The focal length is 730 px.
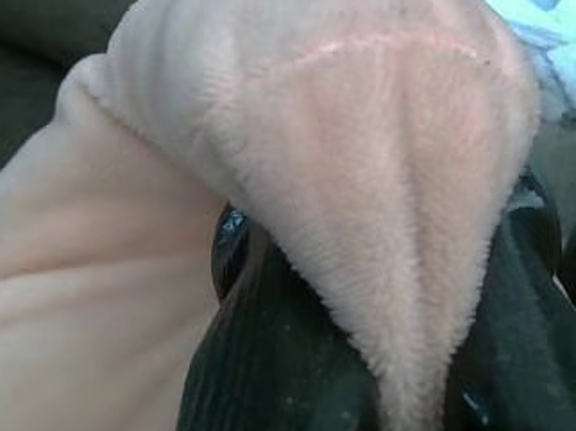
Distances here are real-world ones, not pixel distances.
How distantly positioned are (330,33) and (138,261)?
0.225ft

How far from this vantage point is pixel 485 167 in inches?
2.41

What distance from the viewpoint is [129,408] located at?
0.382ft

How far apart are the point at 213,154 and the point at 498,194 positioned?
0.025 metres

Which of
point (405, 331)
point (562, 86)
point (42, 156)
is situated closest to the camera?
point (405, 331)

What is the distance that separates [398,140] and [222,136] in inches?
0.58

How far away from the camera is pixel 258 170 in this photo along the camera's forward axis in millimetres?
61

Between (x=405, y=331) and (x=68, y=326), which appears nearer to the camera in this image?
(x=405, y=331)

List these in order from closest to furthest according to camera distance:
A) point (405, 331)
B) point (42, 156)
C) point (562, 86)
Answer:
point (405, 331) < point (42, 156) < point (562, 86)

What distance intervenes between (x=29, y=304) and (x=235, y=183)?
0.227ft

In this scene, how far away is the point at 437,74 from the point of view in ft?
0.197

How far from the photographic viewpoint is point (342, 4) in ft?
0.211

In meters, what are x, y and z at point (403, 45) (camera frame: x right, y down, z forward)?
(0.010, -0.015, 0.060)

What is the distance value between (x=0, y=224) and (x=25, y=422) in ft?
0.103

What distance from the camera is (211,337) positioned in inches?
2.59

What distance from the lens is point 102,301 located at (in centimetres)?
11.9

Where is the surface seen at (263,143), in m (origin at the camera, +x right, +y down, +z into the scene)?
(-0.002, -0.006, 0.060)

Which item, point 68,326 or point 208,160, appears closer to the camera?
point 208,160

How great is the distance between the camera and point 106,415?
0.382 ft

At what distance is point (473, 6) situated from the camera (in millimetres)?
69

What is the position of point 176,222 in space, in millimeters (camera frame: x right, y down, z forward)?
(-18, 1, 116)

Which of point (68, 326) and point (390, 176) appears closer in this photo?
point (390, 176)
